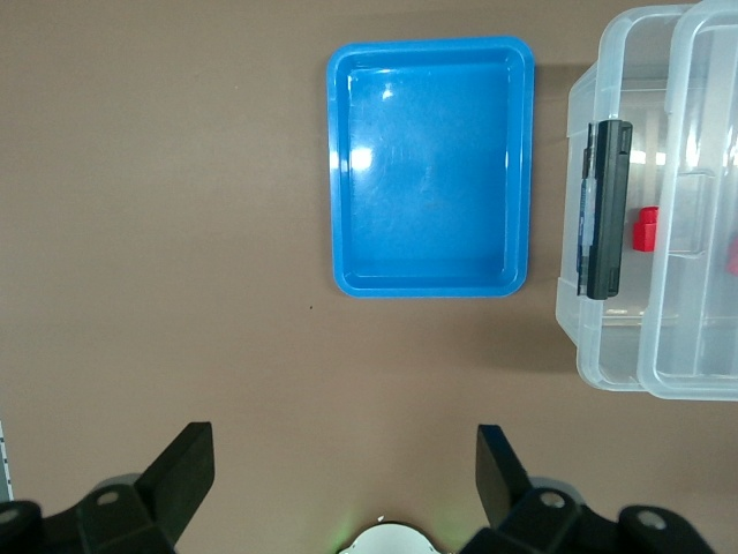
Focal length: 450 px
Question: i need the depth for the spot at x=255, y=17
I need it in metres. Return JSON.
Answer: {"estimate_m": 0.596}

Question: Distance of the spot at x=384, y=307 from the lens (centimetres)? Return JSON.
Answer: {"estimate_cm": 65.8}

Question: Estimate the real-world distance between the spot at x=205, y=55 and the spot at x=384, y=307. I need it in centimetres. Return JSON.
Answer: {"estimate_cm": 42.9}

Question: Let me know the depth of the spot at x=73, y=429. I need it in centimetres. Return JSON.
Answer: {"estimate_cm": 72.8}

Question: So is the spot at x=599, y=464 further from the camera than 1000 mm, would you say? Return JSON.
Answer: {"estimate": false}

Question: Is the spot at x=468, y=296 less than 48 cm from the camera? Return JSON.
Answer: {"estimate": false}

